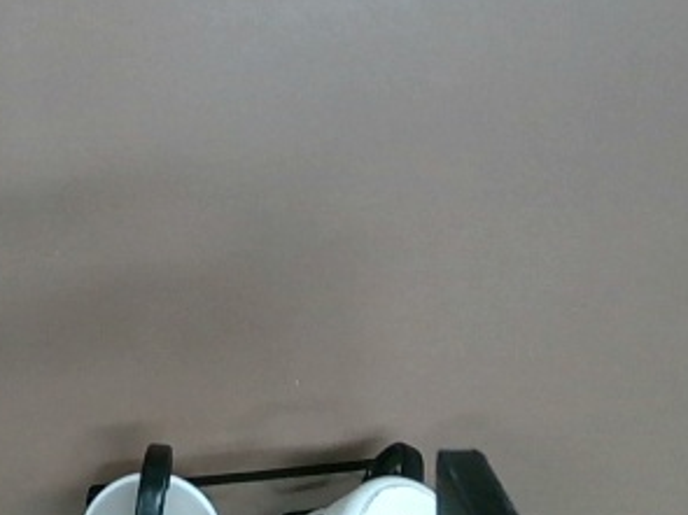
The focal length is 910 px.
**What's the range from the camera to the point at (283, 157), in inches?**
The point at (283, 157) sits about 24.4 in away.

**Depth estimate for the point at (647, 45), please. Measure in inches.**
Close to 25.0 in.

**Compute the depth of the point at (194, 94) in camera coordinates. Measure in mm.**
600 mm.

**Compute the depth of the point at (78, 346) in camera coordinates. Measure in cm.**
It's about 63.1 cm away.

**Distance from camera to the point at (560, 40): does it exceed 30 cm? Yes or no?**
yes

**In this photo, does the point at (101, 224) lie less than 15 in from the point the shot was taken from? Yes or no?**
no

